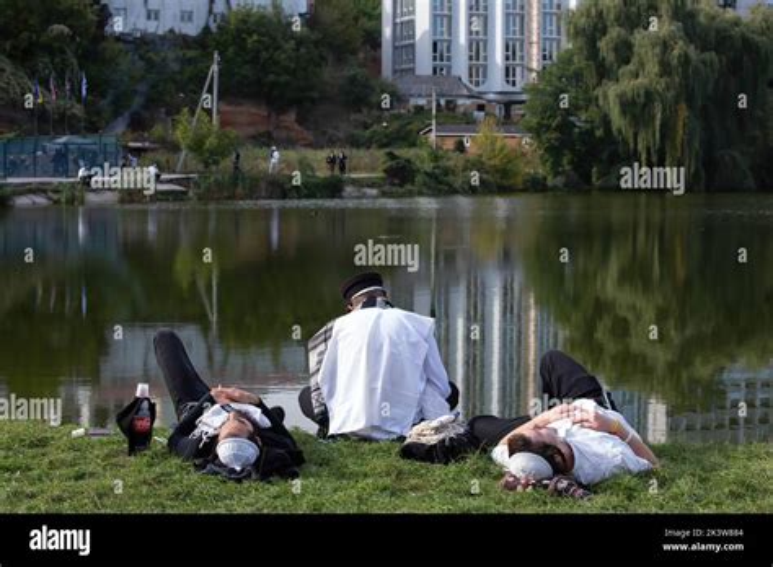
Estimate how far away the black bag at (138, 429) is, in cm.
769.1
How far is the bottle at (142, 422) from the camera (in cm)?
768.0
